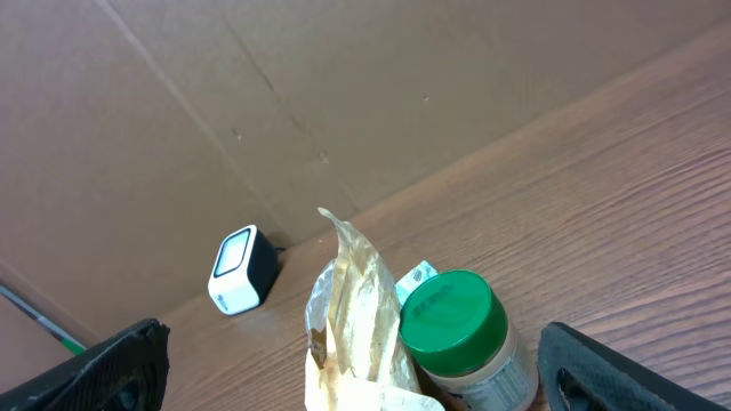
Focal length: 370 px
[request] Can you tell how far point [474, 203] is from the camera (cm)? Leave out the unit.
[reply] 47.8
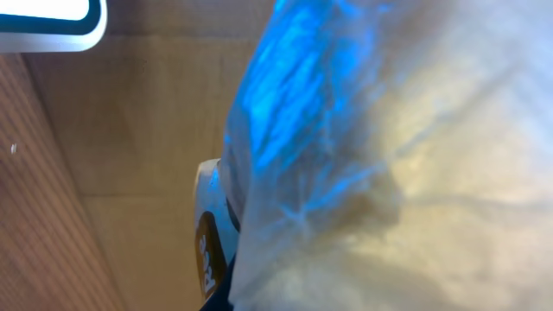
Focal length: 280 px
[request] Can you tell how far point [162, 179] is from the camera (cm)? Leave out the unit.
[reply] 26.8
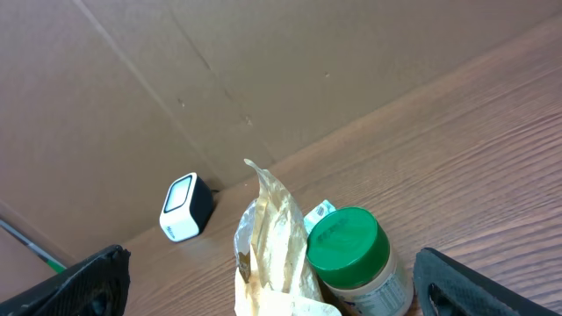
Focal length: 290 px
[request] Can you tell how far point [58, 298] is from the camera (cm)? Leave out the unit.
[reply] 6.2
